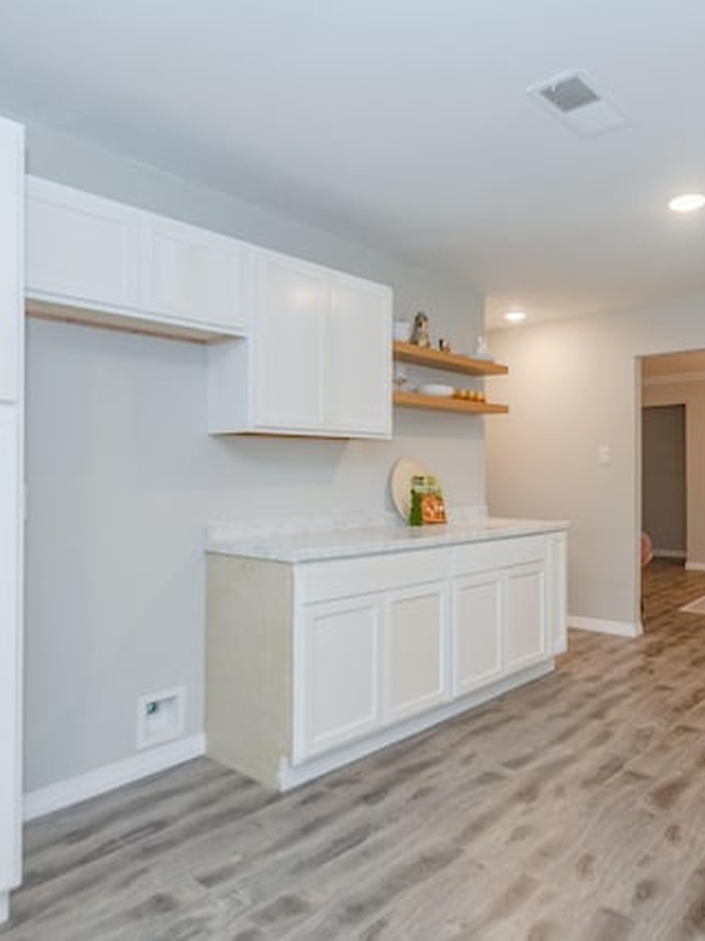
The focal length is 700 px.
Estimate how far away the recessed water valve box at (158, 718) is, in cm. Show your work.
Endpoints: (161, 690), (161, 744)
Physical size ≈ 20.7 cm
Size in the image = 744 - 690 = 54 px
Distance from the camera = focal length * physical size / size in the image = 700 * 20.7 / 54 = 268.3 cm
